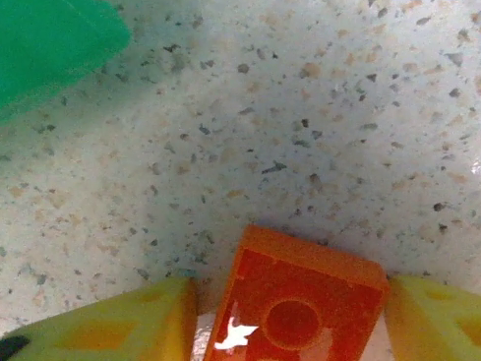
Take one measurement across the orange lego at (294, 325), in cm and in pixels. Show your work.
True span ≈ 3.1 cm
Edges: (222, 303), (363, 347)
Span in the image = sqrt((363 - 222)^2 + (347 - 303)^2) = 148 px
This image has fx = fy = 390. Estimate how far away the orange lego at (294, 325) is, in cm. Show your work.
Depth = focal length * true span / span in the image = 390 * 3.1 / 148 = 8.2 cm
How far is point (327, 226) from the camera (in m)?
0.09
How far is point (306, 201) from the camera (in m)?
0.09
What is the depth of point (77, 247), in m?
0.09
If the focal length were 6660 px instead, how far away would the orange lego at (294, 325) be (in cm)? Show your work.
Depth = focal length * true span / span in the image = 6660 * 3.1 / 148 = 139.5 cm
